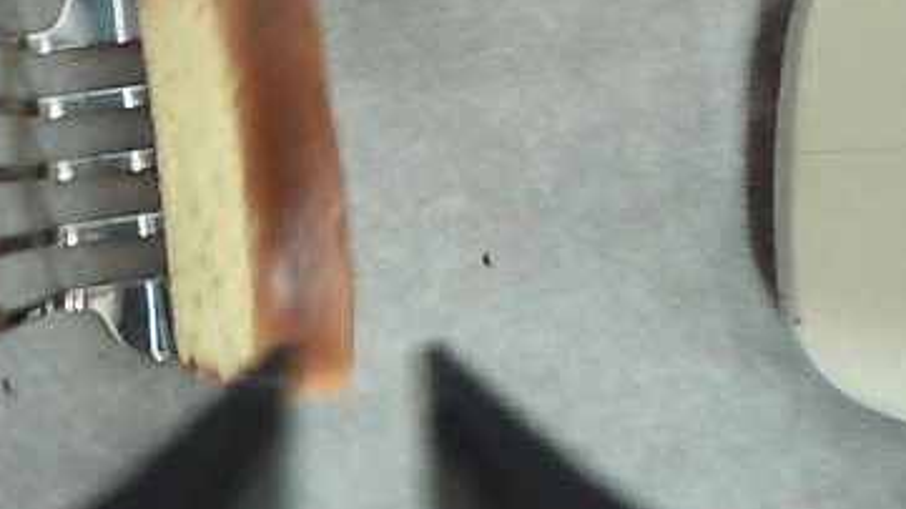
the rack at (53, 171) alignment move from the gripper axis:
9.1 cm to the left / 5.4 cm down
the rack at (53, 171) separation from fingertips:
22.8 cm
